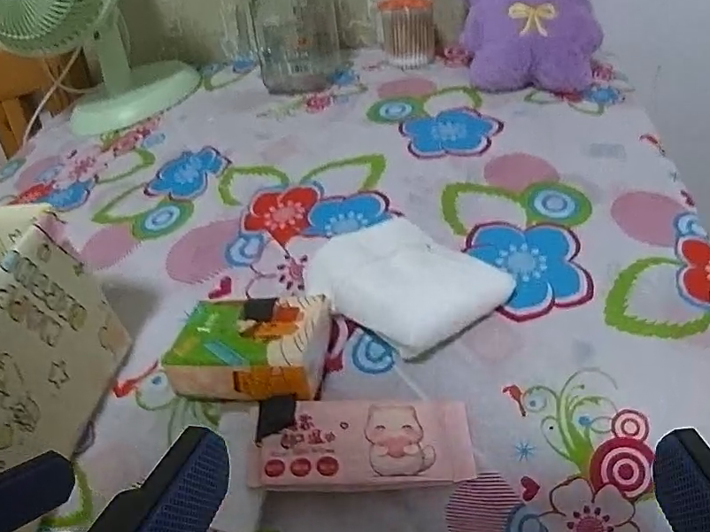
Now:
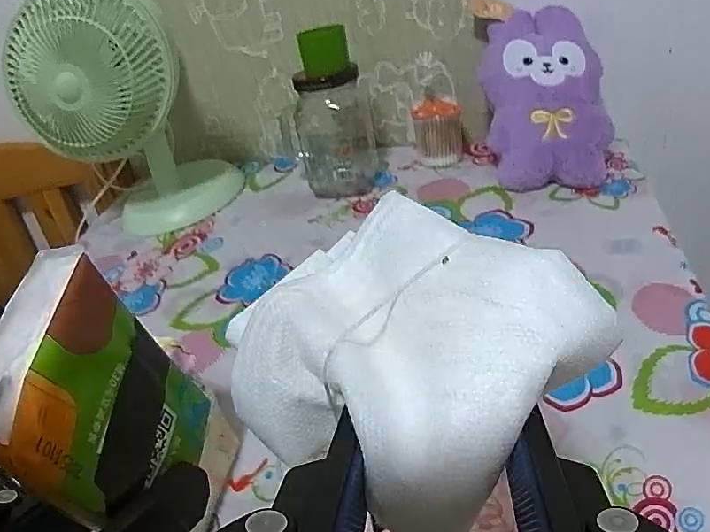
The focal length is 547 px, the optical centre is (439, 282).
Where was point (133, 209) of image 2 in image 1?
[81, 110]
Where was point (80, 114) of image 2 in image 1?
[24, 3]
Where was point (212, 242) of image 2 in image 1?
[154, 138]
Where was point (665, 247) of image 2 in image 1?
[652, 156]
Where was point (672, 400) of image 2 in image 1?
[654, 319]
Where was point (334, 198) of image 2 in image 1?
[288, 94]
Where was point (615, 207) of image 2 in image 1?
[599, 113]
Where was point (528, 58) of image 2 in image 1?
out of view
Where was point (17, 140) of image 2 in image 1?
out of view
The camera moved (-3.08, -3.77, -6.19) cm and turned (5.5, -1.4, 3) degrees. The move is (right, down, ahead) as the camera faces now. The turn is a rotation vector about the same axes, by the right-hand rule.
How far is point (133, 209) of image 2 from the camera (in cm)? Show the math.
Match in image 1: (81, 110)
Lens distortion: too large to triangulate
Depth by eye ≈ 60.8 cm
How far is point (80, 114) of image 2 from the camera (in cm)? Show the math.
Match in image 1: (24, 3)
Lens distortion: too large to triangulate
Depth by eye ≈ 44.8 cm
